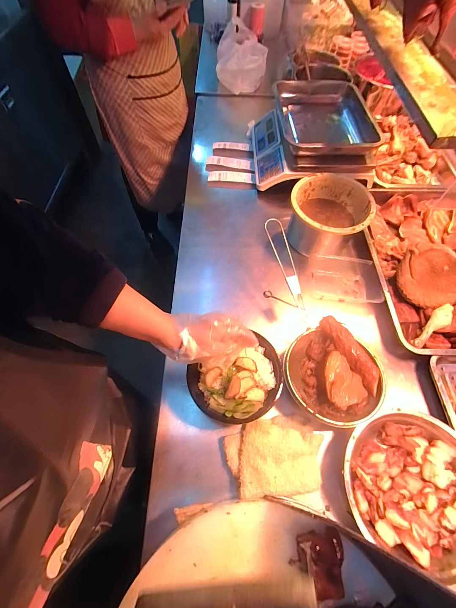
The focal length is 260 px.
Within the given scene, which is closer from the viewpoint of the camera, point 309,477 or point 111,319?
point 111,319

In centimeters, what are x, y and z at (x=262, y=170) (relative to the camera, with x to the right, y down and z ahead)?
(10.9, -42.3, 83.5)

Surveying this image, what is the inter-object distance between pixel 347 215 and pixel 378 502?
61.2 cm

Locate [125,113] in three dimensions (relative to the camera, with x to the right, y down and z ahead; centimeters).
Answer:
(-38.2, -71.2, 99.0)

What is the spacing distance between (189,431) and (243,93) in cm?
133.9

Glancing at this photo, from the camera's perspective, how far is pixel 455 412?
48.2 centimetres

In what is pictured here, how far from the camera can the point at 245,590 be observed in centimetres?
29.0

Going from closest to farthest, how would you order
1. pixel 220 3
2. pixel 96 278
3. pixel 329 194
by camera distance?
pixel 96 278
pixel 329 194
pixel 220 3

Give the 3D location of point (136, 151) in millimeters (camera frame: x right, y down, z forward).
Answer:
(-384, -641, 1107)

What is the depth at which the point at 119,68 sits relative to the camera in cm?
88.4

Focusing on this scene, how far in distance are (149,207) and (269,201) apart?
2.688ft

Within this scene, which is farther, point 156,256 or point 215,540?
point 156,256

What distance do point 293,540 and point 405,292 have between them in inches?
20.66

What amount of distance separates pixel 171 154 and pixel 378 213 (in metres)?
0.918

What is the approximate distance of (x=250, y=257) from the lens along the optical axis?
0.697 m

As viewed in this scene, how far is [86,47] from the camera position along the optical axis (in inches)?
34.02

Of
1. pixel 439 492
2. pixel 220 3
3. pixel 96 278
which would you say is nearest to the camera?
pixel 96 278

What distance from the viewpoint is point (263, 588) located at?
289mm

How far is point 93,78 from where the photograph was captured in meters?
0.937

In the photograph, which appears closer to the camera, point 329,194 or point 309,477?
point 309,477

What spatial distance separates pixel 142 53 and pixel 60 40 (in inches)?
13.68

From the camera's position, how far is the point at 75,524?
8.78 inches

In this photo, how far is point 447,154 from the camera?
83.6cm
